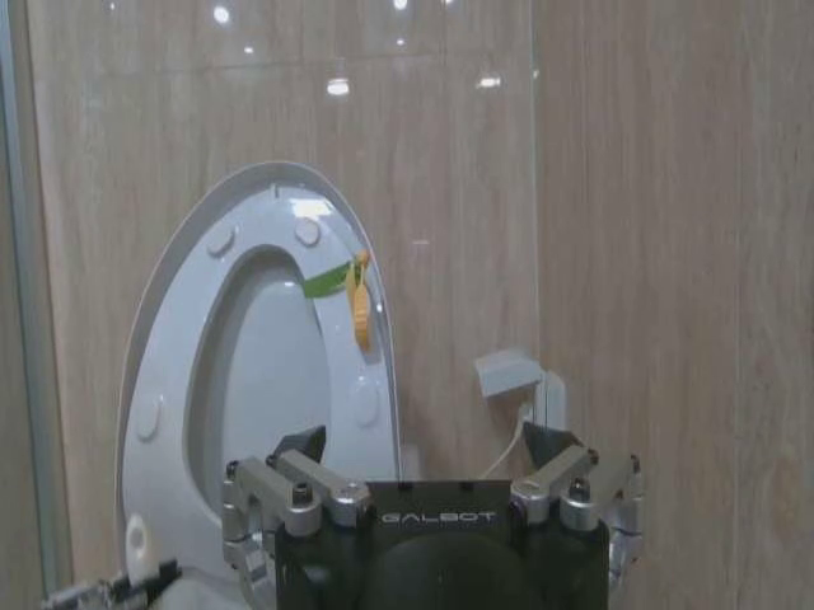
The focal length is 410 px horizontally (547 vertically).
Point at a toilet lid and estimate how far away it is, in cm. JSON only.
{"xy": [242, 362], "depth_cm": 62.2}
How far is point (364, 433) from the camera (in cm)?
53.1
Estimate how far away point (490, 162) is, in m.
0.887
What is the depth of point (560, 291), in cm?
81.0
